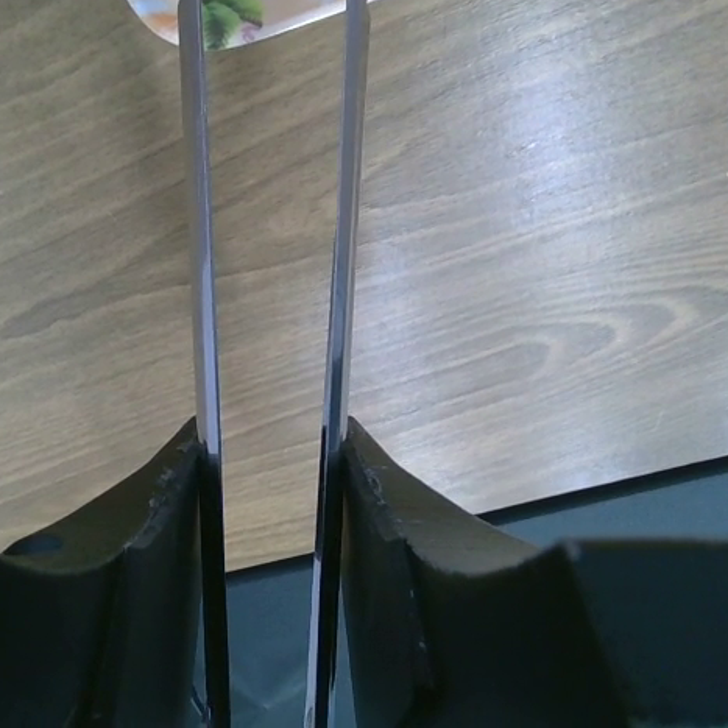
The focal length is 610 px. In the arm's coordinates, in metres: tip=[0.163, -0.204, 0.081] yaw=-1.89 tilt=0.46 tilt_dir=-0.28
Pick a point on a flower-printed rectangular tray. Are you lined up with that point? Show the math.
Flower-printed rectangular tray: at (245, 11)
Spot straight below the gripper: (279, 322)
Gap right in the image ≈ -0.008 m
Gap up in the image ≈ 0.096 m
Image right, in the arm's axes = (cos(yaw), sin(yaw)) = (cos(-1.89), sin(-1.89)) = (-0.314, -0.949)
Image up, in the arm's axes = (-sin(yaw), cos(yaw)) = (0.949, -0.314)
Move = gap right * image right + gap up * image up = -0.008 * (-0.314, -0.949) + 0.096 * (0.949, -0.314) = (0.094, -0.023) m
New position = tip + move = (0.163, -0.204) + (0.094, -0.023) = (0.257, -0.227) m
Distance to move = sqrt(0.094^2 + (-0.023)^2) = 0.097 m
Lined up (within 0.02 m)? 0.097 >= 0.02, so no
